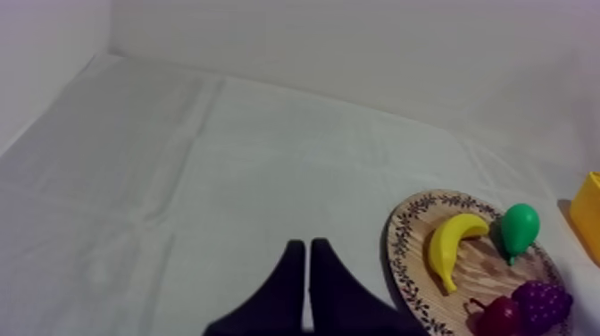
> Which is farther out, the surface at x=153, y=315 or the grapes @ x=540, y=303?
The grapes @ x=540, y=303
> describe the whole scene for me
A round wooden plate with a dark leafy border sits on a pale, creased surface, holding a toy-like banana, a green rounded item, a red fruit and a purple grape bunch. Part of a yellow container shows at the right edge, and dark gripper fingers poke in from the bottom. The left side of the surface is empty.
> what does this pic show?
A gripper's view of a decorated round plate of fake-looking fruit on a white covered surface, with a bit of something yellow at the right edge.
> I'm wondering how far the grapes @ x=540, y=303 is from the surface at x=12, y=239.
575 mm
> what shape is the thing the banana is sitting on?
It's round and flat, like a disc.
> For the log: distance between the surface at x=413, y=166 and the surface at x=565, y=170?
615 mm
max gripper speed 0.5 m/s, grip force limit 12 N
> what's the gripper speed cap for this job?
0.5 m/s
